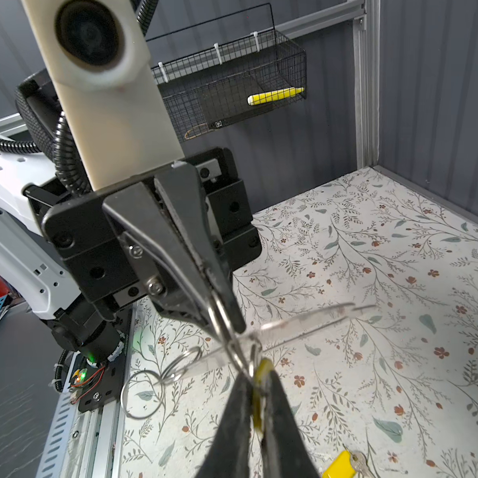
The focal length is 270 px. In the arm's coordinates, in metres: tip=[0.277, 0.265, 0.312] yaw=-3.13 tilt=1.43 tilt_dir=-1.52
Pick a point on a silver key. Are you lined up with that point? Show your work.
Silver key: pixel (358, 462)
Spot straight below the gripper: (255, 385)
Error right in the picture: about 0.053 m
Error up in the picture: about 0.060 m (measured parallel to the ground, though from here the point appears below the landing spot)
Picture right, in the arm's axes = (cos(yaw), sin(yaw)) = (cos(-3.13), sin(-3.13)) = (-1.000, -0.012)
Picture up, in the arm's axes = (-sin(yaw), cos(yaw)) = (0.012, -1.000)
Move = error right * picture right + error up * picture up = 0.053 * (-1.000, -0.012) + 0.060 * (0.012, -1.000) = (-0.052, -0.061) m
Goal = tip + move = (0.277, 0.265) + (-0.052, -0.061) = (0.225, 0.204) m
Length of the move = sqrt((-0.052)^2 + (-0.061)^2) = 0.080 m
Lined up (within 0.02 m)? 0.080 >= 0.02, so no
